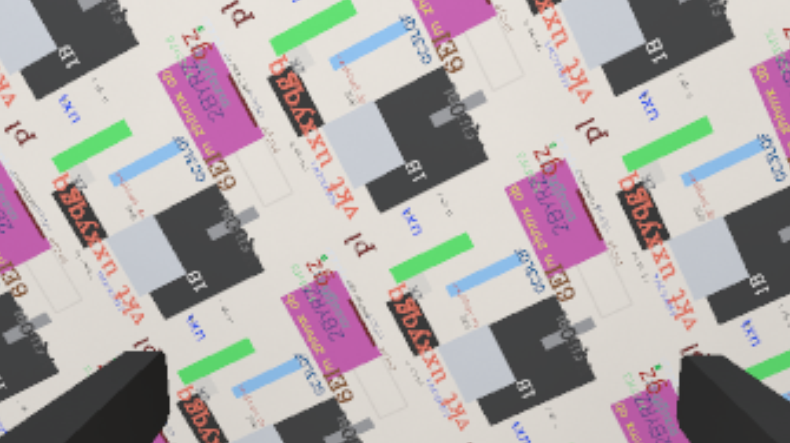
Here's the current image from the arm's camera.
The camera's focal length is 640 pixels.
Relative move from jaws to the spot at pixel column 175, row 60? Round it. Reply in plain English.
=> I can touch the spot at pixel column 175, row 60 with my fingertips by moving 2 inches to the left, 2 inches up and 1 inch forward.
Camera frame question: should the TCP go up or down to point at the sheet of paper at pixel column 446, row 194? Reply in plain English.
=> In the camera picture, the jaws need to travel toward the sheet of paper by going up.
